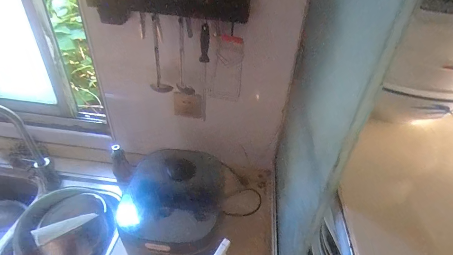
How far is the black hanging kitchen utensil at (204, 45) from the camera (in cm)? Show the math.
Edges: (205, 21), (204, 63)
Real size ≈ 9.8 cm
Size in the image = √((205 − 204)² + (63 − 21)²) = 42 px
Focal length ≈ 270 px
Depth = focal length × real size ÷ size in the image = 270 × 9.8 ÷ 42 = 63.0 cm
